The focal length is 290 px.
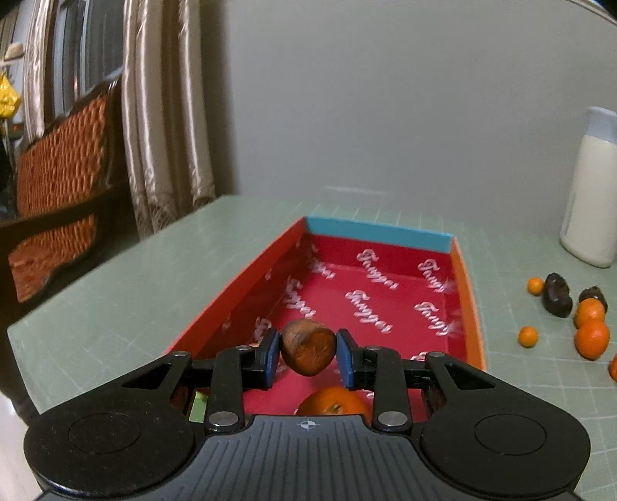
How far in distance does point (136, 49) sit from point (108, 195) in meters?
0.367

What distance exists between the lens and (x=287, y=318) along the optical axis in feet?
0.822

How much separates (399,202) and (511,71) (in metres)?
0.360

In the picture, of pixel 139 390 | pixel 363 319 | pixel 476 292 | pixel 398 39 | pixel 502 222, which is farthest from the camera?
pixel 502 222

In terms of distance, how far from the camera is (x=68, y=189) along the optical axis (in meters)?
0.688

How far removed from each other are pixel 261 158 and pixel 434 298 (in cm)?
50.1

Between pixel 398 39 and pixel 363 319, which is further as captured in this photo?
pixel 398 39

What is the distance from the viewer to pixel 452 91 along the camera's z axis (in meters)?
0.401

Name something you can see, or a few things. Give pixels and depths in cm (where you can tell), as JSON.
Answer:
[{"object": "orange", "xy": [332, 401], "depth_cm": 13.4}, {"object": "chair", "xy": [58, 193]}, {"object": "red box", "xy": [270, 266], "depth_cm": 25.5}, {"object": "brown-orange fruit", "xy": [307, 347], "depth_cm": 13.4}]

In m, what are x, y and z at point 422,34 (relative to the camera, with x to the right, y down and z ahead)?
(0.211, -0.425, 0.368)

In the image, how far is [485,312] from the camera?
9.69 inches

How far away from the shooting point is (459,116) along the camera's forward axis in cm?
41.7

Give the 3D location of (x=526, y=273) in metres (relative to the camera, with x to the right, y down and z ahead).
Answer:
(0.292, 0.010, 0.303)

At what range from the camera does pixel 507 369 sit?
18.1 centimetres

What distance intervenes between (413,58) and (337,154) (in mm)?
253

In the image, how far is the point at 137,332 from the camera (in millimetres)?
232

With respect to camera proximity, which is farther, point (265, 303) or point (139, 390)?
point (265, 303)

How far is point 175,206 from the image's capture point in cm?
61.7
